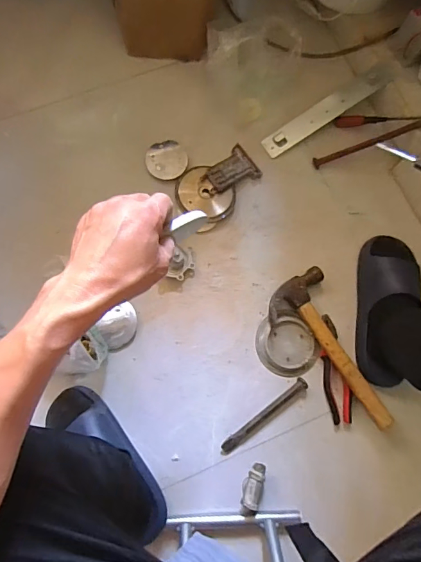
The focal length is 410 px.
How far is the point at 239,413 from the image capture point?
784 mm

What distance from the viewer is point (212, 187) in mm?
828

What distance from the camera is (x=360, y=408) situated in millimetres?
779

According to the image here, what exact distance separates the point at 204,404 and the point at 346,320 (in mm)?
314

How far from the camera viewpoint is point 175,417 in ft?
2.520

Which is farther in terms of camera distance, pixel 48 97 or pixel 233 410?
pixel 48 97

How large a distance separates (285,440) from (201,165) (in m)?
0.556

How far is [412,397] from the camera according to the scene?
74.2 centimetres

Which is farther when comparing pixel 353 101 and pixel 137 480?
pixel 353 101

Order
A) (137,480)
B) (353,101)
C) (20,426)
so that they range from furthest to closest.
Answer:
(353,101), (137,480), (20,426)

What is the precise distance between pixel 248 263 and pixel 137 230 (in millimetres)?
495

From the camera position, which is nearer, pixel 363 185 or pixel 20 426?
pixel 20 426

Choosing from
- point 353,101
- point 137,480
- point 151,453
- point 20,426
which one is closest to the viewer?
point 20,426

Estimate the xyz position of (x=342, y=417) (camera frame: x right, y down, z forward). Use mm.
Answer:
(240, 247, 781)

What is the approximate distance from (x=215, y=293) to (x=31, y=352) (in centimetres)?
53.2

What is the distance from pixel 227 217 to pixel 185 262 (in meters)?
0.127

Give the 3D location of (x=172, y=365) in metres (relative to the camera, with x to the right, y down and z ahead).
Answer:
(-0.071, 0.158, 0.785)

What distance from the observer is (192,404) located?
77.6 centimetres

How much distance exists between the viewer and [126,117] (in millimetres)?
899

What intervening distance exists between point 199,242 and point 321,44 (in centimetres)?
59.8

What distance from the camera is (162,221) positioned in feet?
1.210

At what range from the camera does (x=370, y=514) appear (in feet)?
2.446

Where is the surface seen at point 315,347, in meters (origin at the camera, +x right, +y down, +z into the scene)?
(0.197, 0.124, 0.796)
